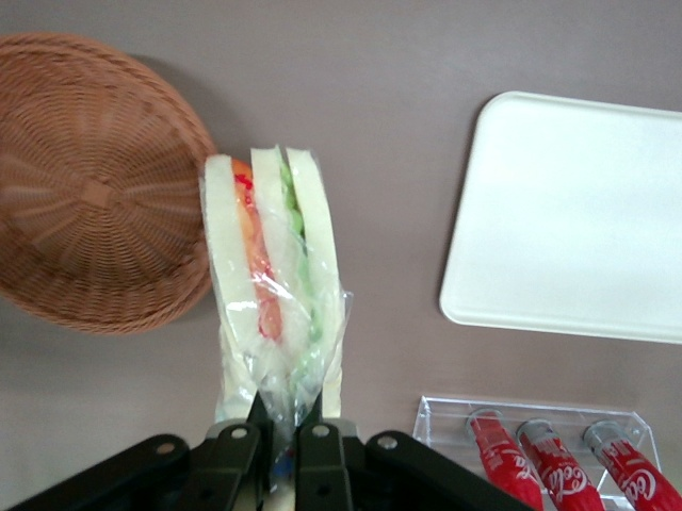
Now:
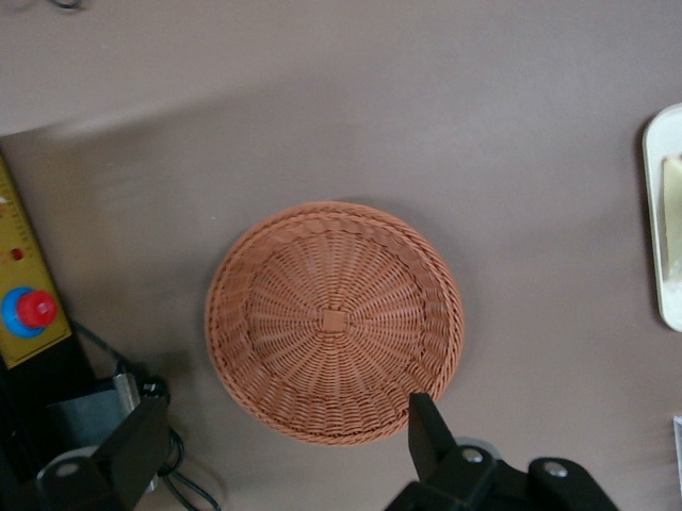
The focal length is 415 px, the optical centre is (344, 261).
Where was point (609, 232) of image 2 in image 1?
[420, 202]
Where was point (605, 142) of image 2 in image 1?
[446, 103]
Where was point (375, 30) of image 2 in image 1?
out of view
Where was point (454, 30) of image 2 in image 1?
out of view
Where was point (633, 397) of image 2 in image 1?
[393, 368]
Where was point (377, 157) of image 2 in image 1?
[194, 19]
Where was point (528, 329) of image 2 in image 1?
hidden
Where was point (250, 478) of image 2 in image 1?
out of view
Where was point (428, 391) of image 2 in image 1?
[177, 299]
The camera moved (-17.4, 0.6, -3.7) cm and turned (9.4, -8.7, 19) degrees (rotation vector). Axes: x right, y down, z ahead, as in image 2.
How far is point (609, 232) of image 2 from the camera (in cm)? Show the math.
Match in image 1: (420, 202)
Lens distortion: small
Without the rotation = (420, 202) rotated by (-9.4, 8.7, -19) degrees = (472, 236)
Shift in x = 472 - 609 = -137 px
Pixels from centre = 472 - 344 = 128 px
Depth = (focal length × move right - pixels from centre × move ahead) / shift = (415 × (-17.4) - 128 × (-3.7)) / (-137) = (-7221 - (-473.6)) / (-137) = -6747.4 / (-137) = 49.3 cm
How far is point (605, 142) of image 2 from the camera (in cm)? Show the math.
Match in image 1: (446, 103)
Lens distortion: small
Without the rotation = (446, 103) rotated by (-9.4, 8.7, -19) degrees = (461, 137)
Shift in x = 461 - 605 = -144 px
Pixels from centre = 461 - 344 = 117 px
Depth = (focal length × move right - pixels from centre × move ahead) / shift = (415 × (-17.4) - 117 × (-3.7)) / (-144) = (-7221 - (-432.9)) / (-144) = -6788.1 / (-144) = 47.1 cm
